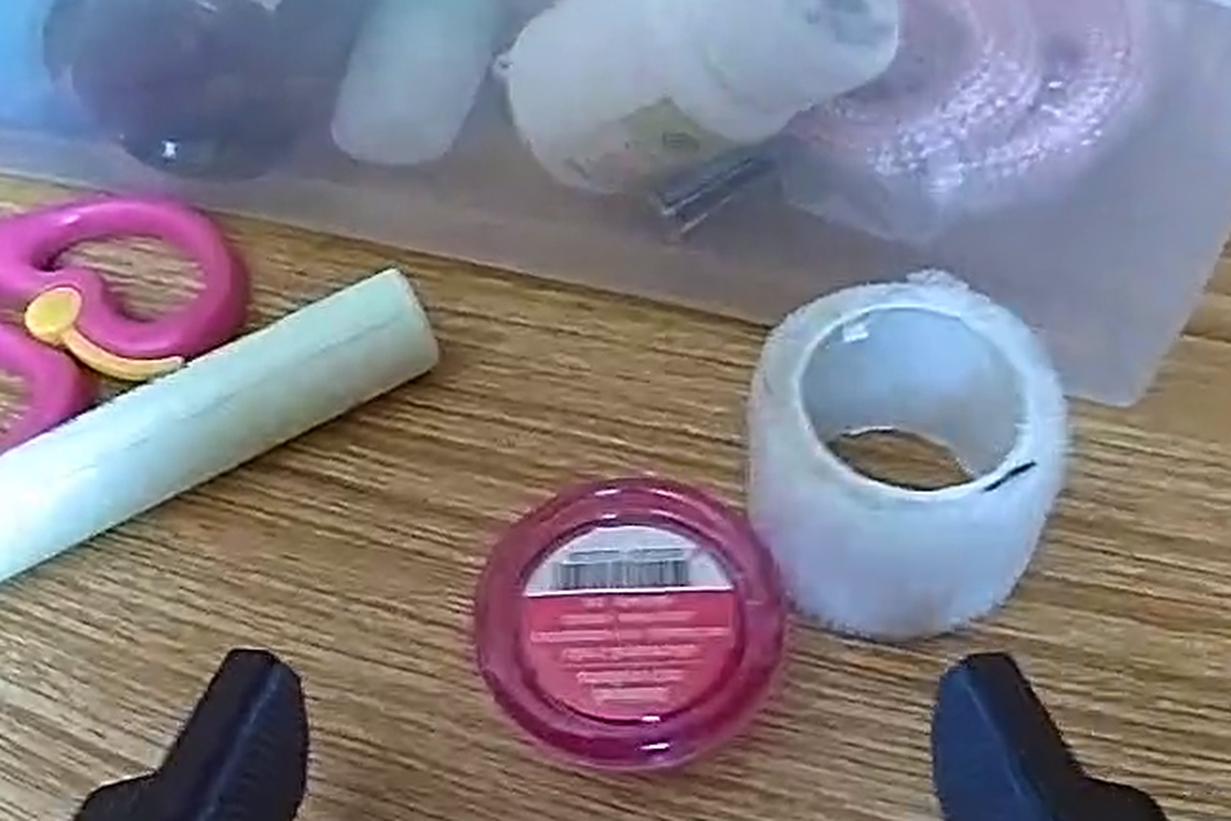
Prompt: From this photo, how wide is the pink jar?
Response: approximately 36 millimeters

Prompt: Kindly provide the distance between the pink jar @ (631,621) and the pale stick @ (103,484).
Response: approximately 73 millimeters

